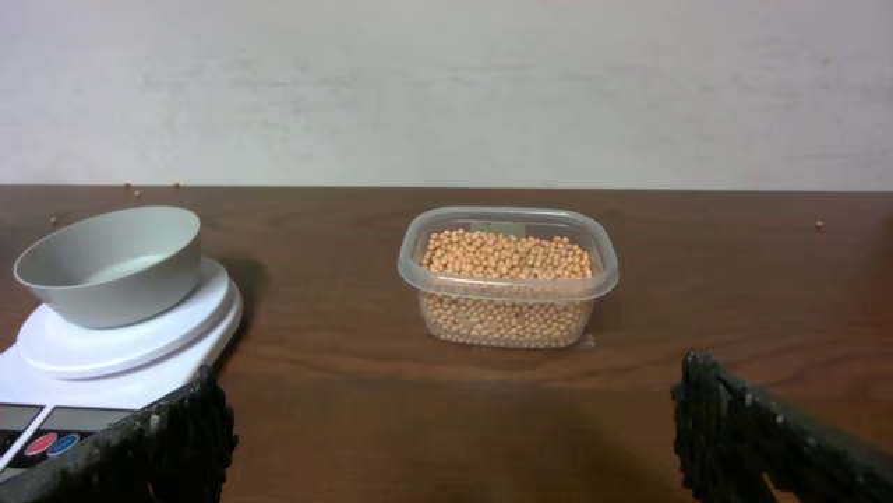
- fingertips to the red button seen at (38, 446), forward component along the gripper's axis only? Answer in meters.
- 0.120m.
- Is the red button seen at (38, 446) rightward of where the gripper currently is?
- no
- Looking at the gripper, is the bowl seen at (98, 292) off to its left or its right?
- Confirmed: left.
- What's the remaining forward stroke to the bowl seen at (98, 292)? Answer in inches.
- Around 7.1in forward.
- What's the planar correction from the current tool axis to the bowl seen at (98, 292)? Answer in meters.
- It's 0.226m left and 0.077m down.
